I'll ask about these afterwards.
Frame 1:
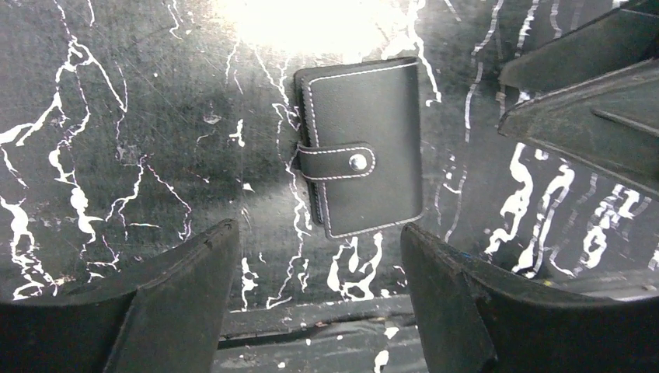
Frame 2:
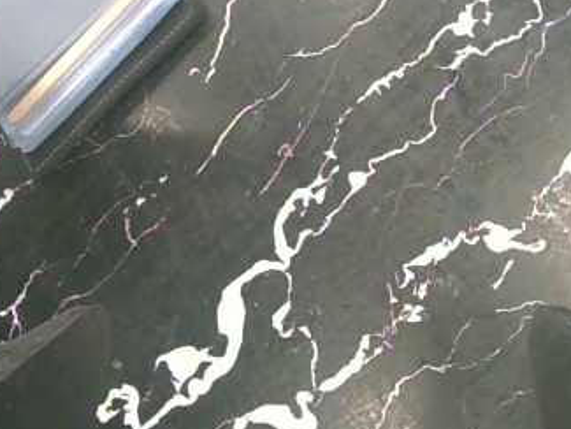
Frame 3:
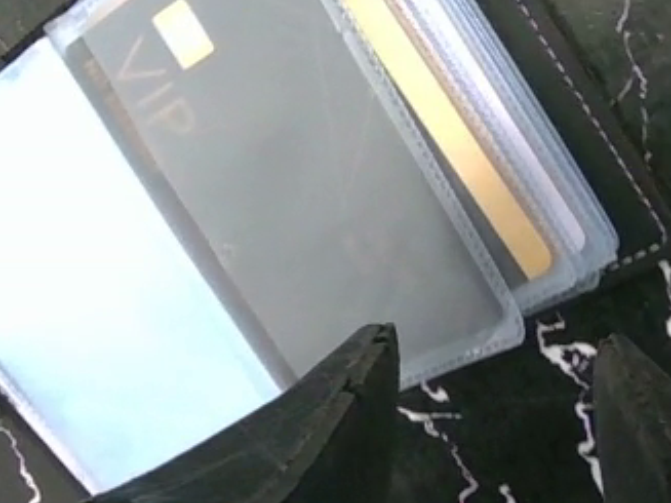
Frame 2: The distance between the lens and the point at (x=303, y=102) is 297 mm.
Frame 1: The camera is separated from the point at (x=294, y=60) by 198 mm.
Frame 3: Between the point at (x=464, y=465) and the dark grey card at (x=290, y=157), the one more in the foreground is the dark grey card at (x=290, y=157).
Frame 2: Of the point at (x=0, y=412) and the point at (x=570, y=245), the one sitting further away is the point at (x=570, y=245).
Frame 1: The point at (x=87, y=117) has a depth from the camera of 182 mm.
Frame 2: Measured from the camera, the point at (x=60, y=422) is 124 mm away.
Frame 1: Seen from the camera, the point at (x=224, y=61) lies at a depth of 189 mm.
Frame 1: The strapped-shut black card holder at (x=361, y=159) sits 196 mm from the camera.
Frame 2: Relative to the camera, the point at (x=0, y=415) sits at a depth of 102 mm.
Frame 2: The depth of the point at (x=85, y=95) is 326 mm.
